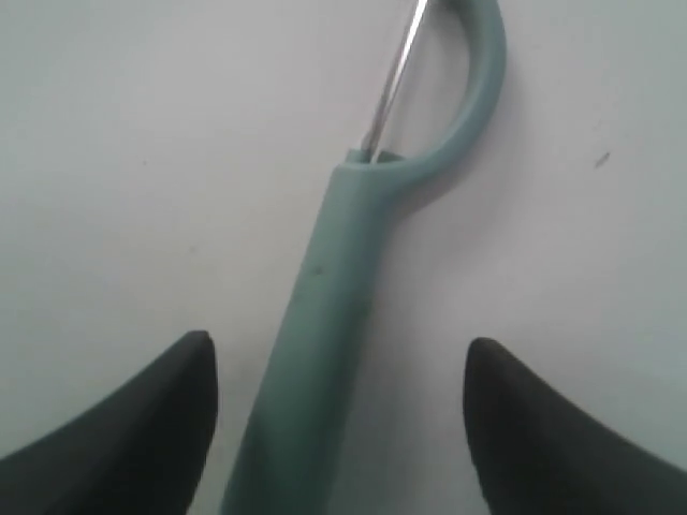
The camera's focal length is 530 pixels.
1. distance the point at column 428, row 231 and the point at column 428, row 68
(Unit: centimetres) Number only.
4.5
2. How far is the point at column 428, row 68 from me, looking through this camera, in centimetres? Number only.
14.6
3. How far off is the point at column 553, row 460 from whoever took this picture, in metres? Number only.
0.076
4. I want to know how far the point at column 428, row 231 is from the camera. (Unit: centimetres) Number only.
14.4
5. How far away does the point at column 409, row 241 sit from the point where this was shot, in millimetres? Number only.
143
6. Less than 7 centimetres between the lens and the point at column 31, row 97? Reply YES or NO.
NO
